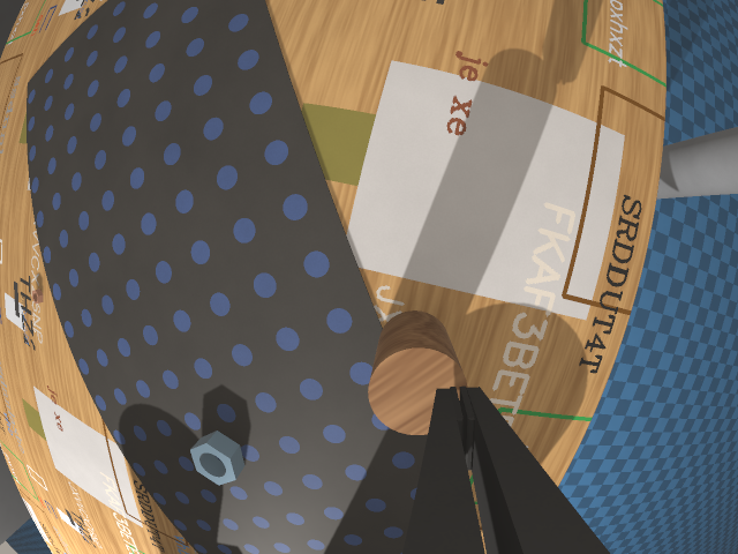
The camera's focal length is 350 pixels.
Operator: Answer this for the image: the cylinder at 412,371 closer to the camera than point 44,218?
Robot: Yes
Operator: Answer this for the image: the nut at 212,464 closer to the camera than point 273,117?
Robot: No
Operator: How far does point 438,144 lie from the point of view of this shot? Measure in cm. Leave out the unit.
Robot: 13.8
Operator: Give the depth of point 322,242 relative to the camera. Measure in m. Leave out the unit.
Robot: 0.148
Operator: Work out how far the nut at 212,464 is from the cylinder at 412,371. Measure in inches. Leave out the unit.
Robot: 5.7
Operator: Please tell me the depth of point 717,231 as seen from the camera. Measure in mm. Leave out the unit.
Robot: 666
